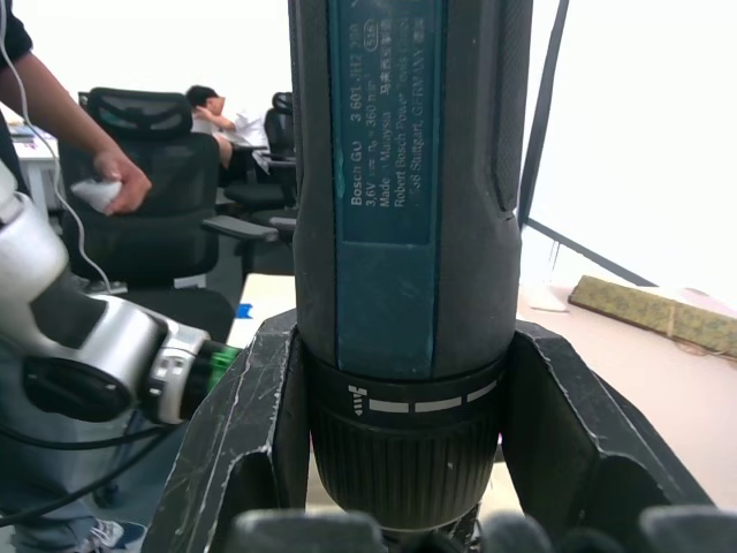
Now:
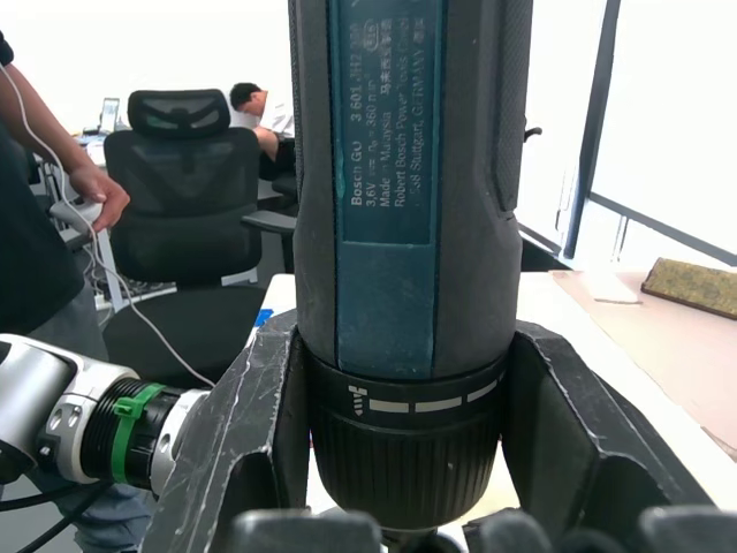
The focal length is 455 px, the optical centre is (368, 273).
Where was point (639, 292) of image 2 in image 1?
[567, 302]
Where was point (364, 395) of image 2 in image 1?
on the gripper
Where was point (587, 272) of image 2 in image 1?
[525, 285]
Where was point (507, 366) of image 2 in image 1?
on the gripper
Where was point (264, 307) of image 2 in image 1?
[239, 303]
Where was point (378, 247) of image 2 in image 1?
moved
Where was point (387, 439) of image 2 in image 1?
on the gripper
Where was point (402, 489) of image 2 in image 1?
on the gripper
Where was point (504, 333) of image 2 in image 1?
on the gripper
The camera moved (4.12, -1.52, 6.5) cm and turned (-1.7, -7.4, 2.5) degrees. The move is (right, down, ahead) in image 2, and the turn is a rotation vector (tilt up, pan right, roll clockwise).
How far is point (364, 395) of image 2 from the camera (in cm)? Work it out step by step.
Match in image 1: it moves with the camera, so can't triangulate
Depth ≈ 7.0 cm
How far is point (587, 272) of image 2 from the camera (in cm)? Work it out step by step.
Match in image 1: (525, 285)
Lens distortion: small
With the camera's turn undone = (525, 285) rotated by (1.7, 7.4, -2.5) degrees = (594, 263)
Disparity in y = 263 - 272 = -9 px, too small to triangulate
Depth ≈ 66.6 cm
